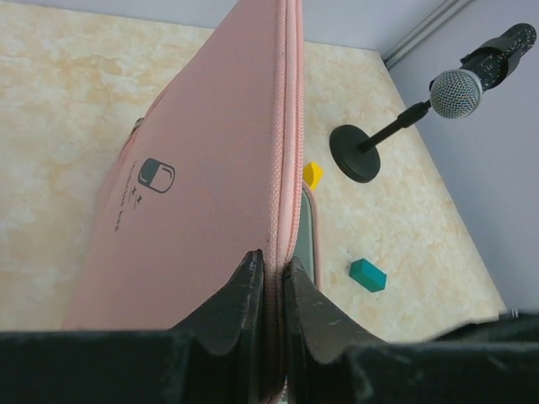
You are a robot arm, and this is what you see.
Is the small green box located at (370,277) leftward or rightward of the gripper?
Right.

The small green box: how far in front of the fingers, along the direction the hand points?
Around 213 millimeters.

